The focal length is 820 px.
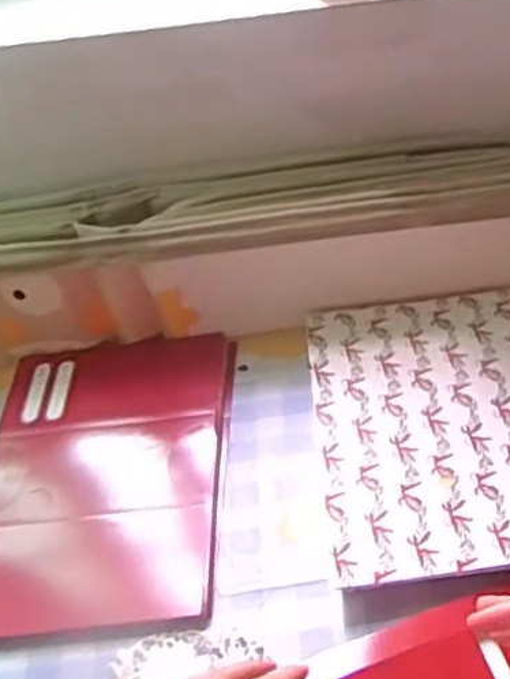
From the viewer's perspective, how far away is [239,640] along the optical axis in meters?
0.510

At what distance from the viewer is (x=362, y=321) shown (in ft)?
2.225

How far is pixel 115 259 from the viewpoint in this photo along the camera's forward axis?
2.212 feet

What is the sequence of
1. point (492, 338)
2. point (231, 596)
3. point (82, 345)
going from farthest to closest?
point (82, 345), point (492, 338), point (231, 596)

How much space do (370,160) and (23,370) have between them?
34.1 cm

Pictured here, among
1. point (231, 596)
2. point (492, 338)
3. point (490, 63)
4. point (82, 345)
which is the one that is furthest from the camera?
point (490, 63)

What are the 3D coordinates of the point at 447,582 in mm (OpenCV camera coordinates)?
(122, 155, 502)

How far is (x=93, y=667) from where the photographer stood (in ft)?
1.688

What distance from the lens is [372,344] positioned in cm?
65.6

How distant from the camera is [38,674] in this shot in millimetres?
522

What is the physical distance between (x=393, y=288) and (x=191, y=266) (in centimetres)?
16.8

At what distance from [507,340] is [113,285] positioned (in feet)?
1.050

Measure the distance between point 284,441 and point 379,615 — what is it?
6.51 inches

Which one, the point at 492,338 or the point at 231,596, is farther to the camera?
the point at 492,338

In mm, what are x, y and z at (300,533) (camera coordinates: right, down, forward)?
(32, 133, 556)

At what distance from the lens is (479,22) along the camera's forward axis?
1014mm

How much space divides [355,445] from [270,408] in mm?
93

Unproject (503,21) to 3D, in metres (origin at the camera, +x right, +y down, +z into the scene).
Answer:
(0.307, -0.390, 1.005)

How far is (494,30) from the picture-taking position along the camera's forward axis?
39.88 inches

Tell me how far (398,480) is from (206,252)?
9.24 inches

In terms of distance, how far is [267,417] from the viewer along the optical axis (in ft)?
2.123

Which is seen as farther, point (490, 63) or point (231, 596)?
point (490, 63)
